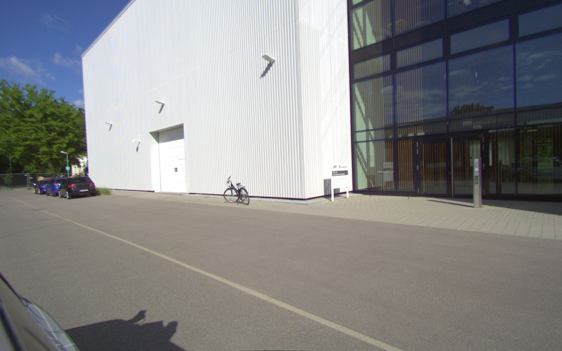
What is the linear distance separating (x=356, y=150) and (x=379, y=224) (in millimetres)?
8158

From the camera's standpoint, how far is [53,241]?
7112 millimetres

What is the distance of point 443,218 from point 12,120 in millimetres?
53336

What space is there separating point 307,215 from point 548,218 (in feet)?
19.2

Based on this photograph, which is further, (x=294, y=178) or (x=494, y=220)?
(x=294, y=178)

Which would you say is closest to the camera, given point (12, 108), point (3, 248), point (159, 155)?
point (3, 248)

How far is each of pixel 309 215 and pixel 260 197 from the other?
505 cm

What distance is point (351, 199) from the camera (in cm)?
1257

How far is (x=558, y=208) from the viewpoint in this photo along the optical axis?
26.6 feet

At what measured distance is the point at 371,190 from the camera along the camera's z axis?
16004mm

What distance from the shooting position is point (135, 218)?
10589mm

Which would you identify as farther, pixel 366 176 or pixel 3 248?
pixel 366 176

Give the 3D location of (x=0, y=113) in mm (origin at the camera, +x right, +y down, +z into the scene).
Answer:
(-38002, -8213, 40124)

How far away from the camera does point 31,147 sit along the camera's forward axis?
148 ft

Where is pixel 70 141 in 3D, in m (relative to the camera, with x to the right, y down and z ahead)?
(-31.14, -4.91, 44.03)

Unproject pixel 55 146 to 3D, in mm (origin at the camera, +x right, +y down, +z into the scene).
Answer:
(-34950, -4237, 46121)

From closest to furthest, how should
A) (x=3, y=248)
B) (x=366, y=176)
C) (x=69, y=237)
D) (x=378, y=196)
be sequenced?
1. (x=3, y=248)
2. (x=69, y=237)
3. (x=378, y=196)
4. (x=366, y=176)

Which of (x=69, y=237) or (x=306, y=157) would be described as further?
(x=306, y=157)

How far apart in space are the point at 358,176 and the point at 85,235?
463 inches

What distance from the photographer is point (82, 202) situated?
60.7 feet

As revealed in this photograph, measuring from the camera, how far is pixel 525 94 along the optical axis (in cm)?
995

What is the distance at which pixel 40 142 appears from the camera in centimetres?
4167

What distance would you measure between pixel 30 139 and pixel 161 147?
32146mm
